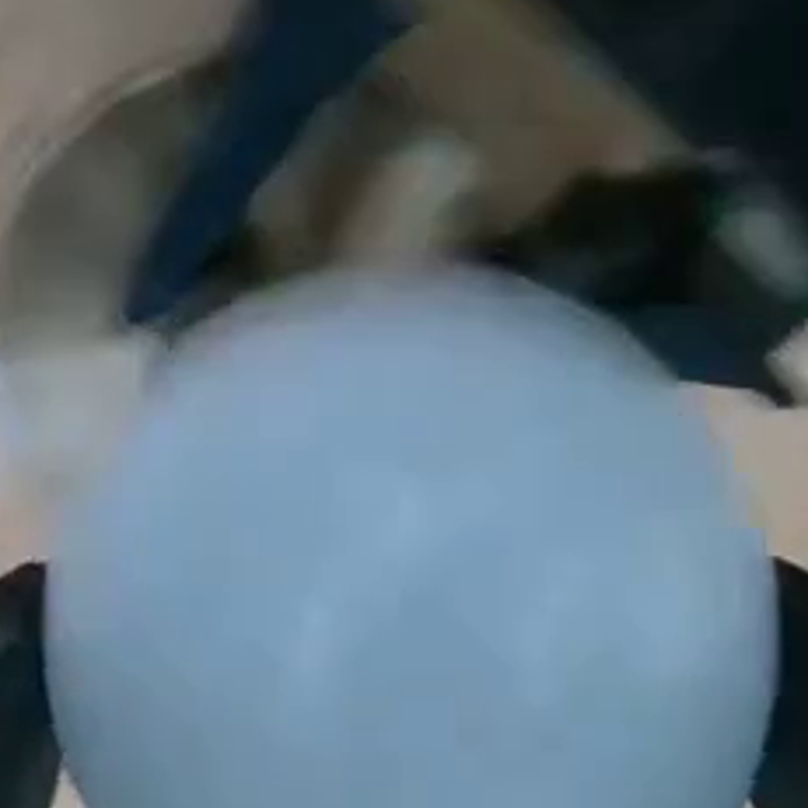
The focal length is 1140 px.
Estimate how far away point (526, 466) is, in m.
0.081
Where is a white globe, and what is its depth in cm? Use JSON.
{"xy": [414, 589], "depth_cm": 7.9}
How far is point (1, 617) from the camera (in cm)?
9.2
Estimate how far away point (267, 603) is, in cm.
8.0
